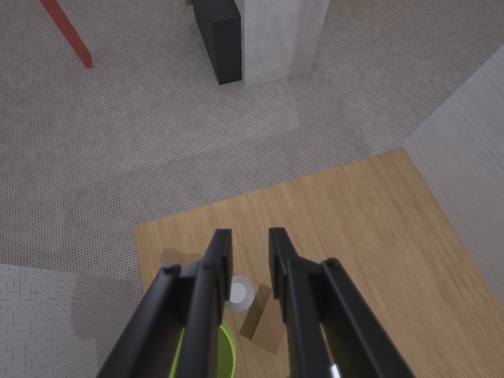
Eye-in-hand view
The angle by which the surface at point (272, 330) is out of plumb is 90°.
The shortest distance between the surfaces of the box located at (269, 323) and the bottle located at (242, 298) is 2.9 centimeters.
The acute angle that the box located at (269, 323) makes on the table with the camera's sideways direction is 65°.
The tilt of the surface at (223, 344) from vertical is 90°.
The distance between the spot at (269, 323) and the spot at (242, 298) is 16.7 centimeters.
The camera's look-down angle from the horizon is 68°.
